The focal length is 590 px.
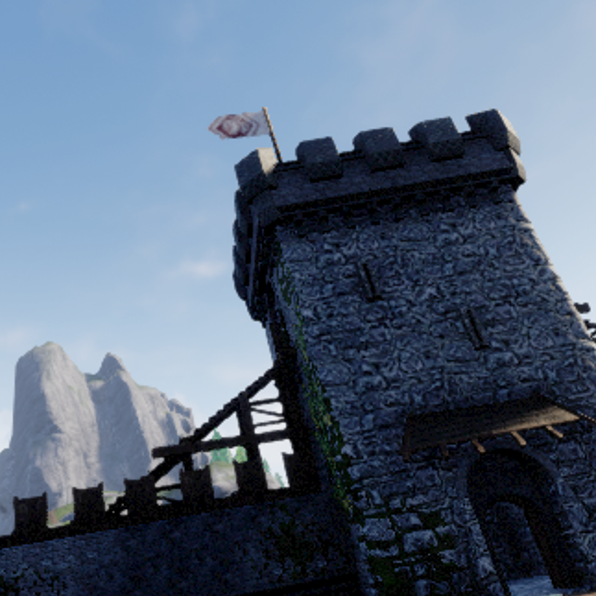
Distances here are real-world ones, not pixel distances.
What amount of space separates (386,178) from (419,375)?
317 inches

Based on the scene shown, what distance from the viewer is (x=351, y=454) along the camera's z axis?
20496mm

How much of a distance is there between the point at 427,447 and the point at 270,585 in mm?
6825

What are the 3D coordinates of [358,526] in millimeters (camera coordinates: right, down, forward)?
(1701, 7091, 19840)

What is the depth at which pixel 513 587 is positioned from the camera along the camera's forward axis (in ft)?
78.2

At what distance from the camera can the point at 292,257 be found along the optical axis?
23.3 m

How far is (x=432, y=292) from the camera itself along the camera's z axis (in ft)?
76.6

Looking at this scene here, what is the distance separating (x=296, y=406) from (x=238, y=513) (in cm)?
514

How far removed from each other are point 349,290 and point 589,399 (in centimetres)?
852

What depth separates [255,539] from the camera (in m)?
20.8

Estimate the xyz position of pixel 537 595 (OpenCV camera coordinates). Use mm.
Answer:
(6926, 8831, 20252)

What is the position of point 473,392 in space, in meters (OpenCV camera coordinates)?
(5.71, 3.09, 21.91)

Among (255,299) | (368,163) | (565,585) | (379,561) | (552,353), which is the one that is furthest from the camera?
(255,299)

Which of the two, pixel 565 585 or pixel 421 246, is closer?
pixel 565 585

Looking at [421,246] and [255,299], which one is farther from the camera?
[255,299]

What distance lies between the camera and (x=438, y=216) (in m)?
24.8

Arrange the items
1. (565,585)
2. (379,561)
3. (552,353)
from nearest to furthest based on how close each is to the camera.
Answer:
(379,561)
(565,585)
(552,353)

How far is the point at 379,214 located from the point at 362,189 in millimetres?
1230

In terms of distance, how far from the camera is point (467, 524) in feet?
65.4

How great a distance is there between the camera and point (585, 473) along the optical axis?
21.2m

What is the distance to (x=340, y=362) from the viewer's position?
2177 cm

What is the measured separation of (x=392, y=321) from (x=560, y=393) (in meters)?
5.81

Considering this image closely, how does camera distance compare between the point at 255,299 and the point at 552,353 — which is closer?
the point at 552,353
